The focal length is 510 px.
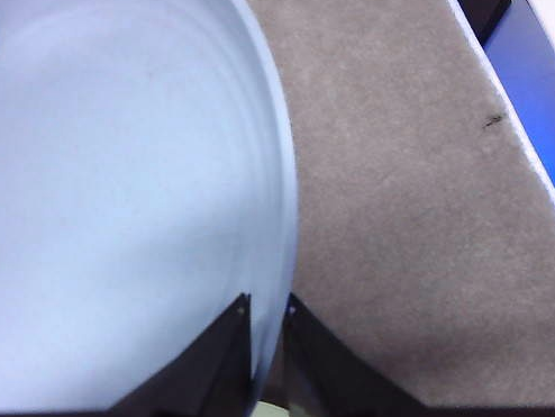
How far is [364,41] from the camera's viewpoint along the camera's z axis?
30.6 centimetres

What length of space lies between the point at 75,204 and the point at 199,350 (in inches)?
3.66

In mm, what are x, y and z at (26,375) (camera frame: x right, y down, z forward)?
(-86, 57, 174)

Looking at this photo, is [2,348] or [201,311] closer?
[201,311]

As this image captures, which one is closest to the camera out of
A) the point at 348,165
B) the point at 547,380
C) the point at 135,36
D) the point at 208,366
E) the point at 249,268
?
the point at 208,366

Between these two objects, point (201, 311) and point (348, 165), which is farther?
point (348, 165)

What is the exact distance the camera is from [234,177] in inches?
5.82

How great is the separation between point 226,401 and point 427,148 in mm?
217

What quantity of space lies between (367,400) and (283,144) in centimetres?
7.5

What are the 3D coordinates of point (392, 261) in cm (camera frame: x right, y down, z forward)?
(6.4, 3.0, 28.6)

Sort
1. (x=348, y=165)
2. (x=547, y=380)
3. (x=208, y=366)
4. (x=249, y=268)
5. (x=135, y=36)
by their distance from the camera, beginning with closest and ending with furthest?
1. (x=208, y=366)
2. (x=249, y=268)
3. (x=135, y=36)
4. (x=547, y=380)
5. (x=348, y=165)

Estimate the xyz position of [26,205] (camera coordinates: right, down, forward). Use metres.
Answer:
(-0.088, -0.001, 0.177)

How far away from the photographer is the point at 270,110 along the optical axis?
140mm

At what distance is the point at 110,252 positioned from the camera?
164 millimetres

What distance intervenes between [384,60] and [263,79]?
0.584ft

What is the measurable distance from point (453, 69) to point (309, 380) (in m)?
0.230

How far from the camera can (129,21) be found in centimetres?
16.2

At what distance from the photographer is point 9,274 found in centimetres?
17.9

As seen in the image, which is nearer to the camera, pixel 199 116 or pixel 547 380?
pixel 199 116

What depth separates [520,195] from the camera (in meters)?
0.254

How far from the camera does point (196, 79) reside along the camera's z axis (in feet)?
0.504

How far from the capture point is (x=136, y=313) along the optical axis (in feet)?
0.526

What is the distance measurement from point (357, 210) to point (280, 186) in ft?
0.562
